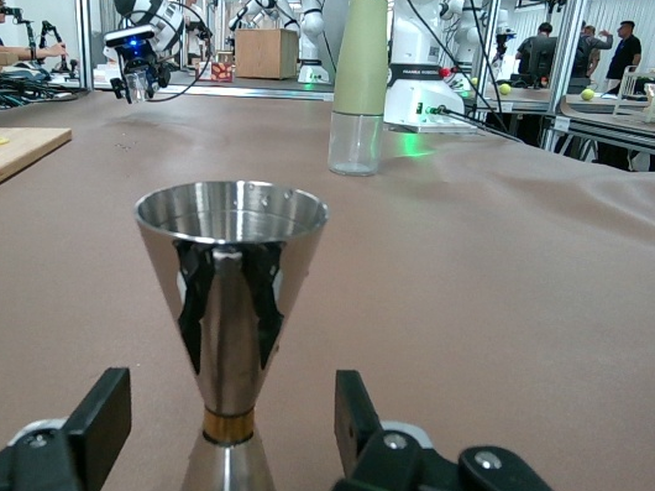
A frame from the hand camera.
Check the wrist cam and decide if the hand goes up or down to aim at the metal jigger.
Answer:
up
